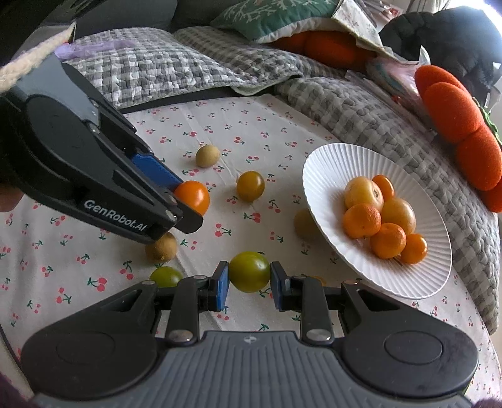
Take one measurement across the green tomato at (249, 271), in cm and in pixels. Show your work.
Real size ≈ 2.5 cm
Opposite edges: (249, 251), (249, 292)
Size in pixels = 292 - 251 = 41 px
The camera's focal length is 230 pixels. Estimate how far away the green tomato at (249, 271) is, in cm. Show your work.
Depth = focal length * real size / size in pixels = 230 * 2.5 / 41 = 14.0 cm
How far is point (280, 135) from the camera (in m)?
0.33
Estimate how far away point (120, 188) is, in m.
0.08
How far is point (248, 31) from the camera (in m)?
0.41
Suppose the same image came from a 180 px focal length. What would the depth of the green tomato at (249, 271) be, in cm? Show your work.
Depth = focal length * real size / size in pixels = 180 * 2.5 / 41 = 11.0 cm
